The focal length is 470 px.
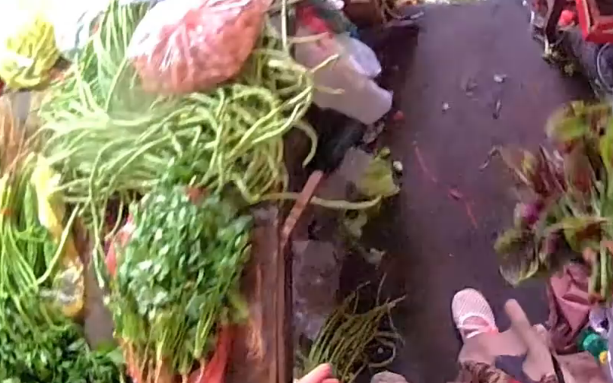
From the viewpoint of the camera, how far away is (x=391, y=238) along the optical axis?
1.31 m

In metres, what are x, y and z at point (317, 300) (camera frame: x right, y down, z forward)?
(0.029, 0.302, 1.271)

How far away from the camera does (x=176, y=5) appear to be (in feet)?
2.30

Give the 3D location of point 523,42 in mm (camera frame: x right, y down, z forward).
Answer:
(648, -442, 1239)

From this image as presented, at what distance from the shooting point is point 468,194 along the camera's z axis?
1249mm

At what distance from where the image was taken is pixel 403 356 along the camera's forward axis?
4.171 feet

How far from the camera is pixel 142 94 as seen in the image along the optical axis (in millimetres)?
793

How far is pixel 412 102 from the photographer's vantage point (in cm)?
133.2

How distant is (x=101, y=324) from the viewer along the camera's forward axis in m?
0.74

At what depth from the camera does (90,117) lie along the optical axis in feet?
2.61

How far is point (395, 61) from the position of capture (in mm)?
1353
